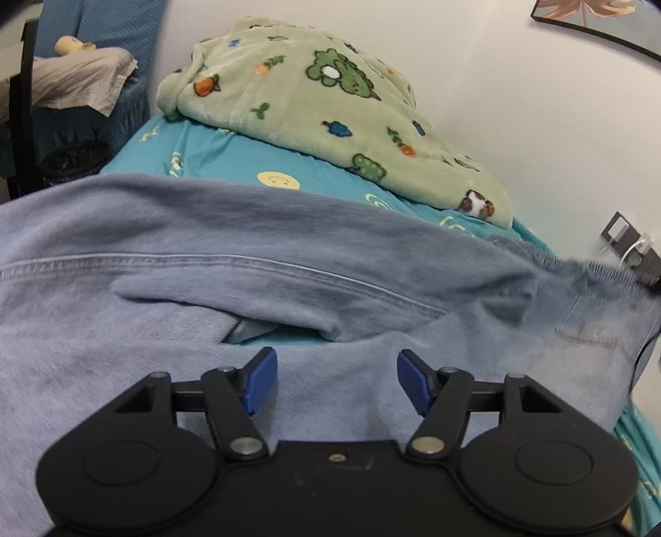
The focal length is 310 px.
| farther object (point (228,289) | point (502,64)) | point (502,64) |
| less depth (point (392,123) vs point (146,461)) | point (146,461) |
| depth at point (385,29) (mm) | 887 |
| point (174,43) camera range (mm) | 743 |
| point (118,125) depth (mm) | 612 |
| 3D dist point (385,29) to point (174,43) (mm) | 803 |
